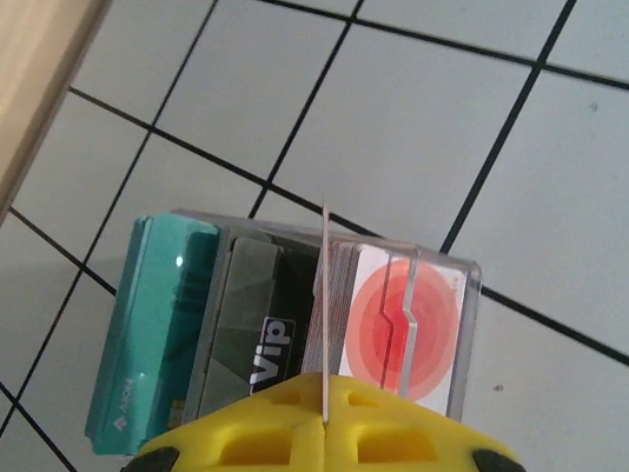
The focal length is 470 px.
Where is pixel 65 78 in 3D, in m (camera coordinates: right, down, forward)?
(-0.192, -0.122, 0.355)

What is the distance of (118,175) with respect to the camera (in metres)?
0.30

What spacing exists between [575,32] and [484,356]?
0.14 metres

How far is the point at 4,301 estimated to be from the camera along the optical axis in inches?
12.83

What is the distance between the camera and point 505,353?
0.19m

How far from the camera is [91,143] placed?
1.046 feet

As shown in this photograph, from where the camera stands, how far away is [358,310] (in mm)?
161

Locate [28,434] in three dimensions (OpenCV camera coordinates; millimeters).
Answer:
(-180, 125, 291)

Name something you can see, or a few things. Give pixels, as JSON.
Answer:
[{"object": "small clear plastic box", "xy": [467, 283]}]

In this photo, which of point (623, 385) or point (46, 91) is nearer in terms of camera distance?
point (623, 385)

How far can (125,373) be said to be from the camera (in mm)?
172

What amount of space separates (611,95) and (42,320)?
34.2 centimetres

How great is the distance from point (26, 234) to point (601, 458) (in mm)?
358

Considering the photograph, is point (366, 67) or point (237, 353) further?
point (366, 67)

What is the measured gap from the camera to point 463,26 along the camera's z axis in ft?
0.72

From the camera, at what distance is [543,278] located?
0.19m

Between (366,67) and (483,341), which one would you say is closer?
(483,341)

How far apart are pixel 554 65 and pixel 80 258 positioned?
0.950 ft
